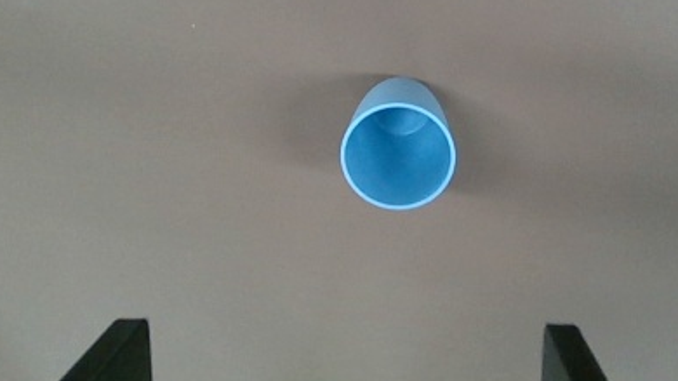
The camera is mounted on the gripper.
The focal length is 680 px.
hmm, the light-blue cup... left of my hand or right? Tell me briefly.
Going by the photo, right.

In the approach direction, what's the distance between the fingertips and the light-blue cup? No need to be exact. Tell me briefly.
It's 38 cm.

